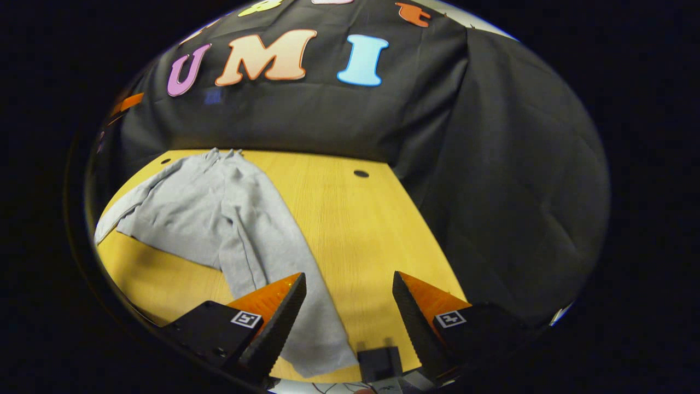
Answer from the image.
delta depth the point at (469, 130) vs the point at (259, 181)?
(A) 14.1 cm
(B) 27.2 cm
(A) 14.1 cm
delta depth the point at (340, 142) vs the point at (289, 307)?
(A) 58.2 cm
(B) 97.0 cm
(A) 58.2 cm
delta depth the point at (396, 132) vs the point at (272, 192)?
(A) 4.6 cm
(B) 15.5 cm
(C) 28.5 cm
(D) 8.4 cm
(C) 28.5 cm
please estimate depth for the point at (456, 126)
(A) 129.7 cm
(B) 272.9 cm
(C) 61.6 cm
(C) 61.6 cm
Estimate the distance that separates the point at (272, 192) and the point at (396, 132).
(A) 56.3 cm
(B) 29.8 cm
(A) 56.3 cm
